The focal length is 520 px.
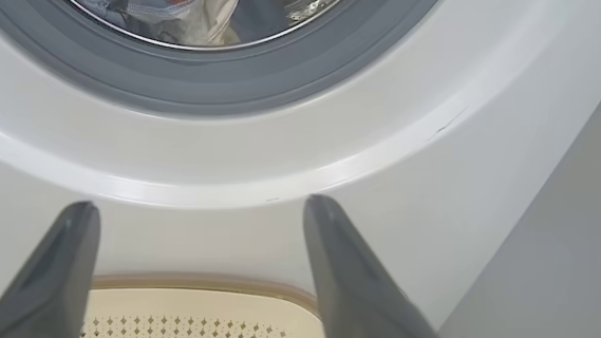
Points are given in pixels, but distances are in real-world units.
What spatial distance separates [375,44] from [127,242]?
0.239 m

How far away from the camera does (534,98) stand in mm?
367

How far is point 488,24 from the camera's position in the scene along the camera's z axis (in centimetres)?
33.9

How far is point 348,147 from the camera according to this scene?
38.8cm

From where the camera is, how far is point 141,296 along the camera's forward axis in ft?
1.395

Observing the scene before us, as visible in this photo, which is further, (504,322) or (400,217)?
(504,322)

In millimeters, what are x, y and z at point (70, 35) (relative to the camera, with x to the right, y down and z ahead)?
(-144, -83, 301)

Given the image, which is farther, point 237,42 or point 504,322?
point 504,322

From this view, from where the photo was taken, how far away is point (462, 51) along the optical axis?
1.147 ft

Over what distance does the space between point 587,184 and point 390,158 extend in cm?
66.7

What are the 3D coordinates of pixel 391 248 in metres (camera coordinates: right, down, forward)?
(0.073, 0.066, 0.453)

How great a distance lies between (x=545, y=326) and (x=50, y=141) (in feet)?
1.956

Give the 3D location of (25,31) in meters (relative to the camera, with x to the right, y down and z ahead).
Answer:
(-0.166, -0.083, 0.285)

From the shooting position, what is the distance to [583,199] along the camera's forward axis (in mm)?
882

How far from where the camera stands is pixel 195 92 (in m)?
0.342

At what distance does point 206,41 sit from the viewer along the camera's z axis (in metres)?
0.401

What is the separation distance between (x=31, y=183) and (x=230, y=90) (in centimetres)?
15.7

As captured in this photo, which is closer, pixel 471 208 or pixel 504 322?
pixel 471 208

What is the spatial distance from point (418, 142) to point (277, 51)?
118 mm

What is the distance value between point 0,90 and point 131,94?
3.38 inches

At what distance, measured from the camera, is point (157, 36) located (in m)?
0.379
